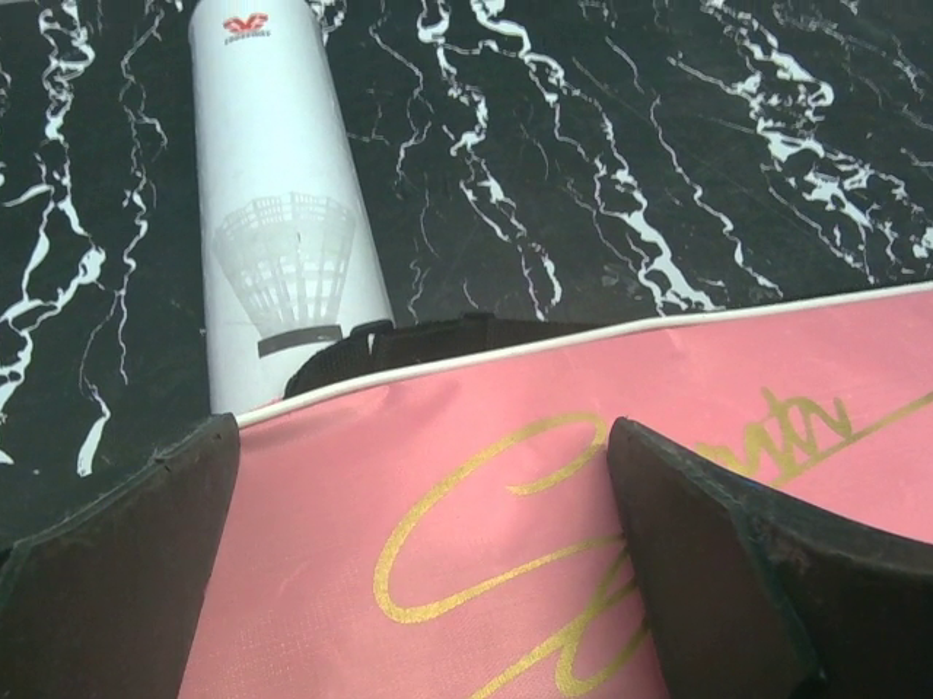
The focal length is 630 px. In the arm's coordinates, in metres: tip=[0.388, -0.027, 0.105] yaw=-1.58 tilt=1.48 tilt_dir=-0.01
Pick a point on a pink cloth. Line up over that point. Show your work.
Pink cloth: pixel (341, 615)
Where the gripper would land: (422, 435)
Error right in the picture: about -0.017 m
Error up in the picture: about -0.041 m
Picture right, in the arm's axes = (cos(yaw), sin(yaw)) = (cos(-1.58), sin(-1.58)) = (-0.009, -1.000)
Picture up, in the arm's axes = (-sin(yaw), cos(yaw)) = (1.000, -0.009)
Move = error right * picture right + error up * picture up = -0.017 * (-0.009, -1.000) + (-0.041) * (1.000, -0.009) = (-0.041, 0.017) m
Target = tip + move = (0.388, -0.027) + (-0.041, 0.017) = (0.347, -0.010) m
Length of the move = sqrt((-0.041)^2 + 0.017^2) = 0.044 m
Already lined up (within 0.02 m)? 0.044 >= 0.02, so no
